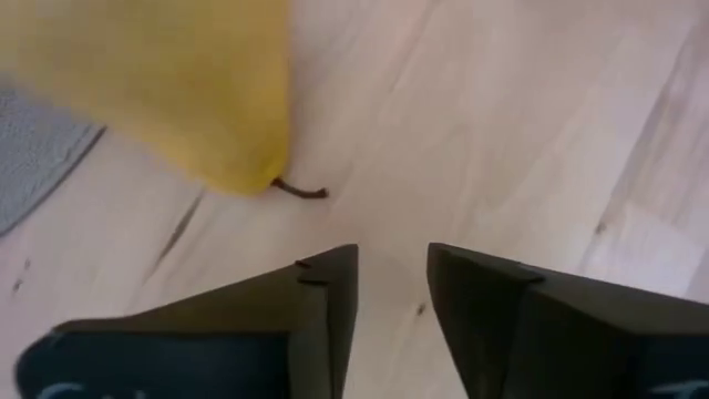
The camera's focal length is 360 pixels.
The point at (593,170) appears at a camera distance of 156 millimetres.
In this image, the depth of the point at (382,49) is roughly 141 millimetres.
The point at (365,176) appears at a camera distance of 139 millimetres.
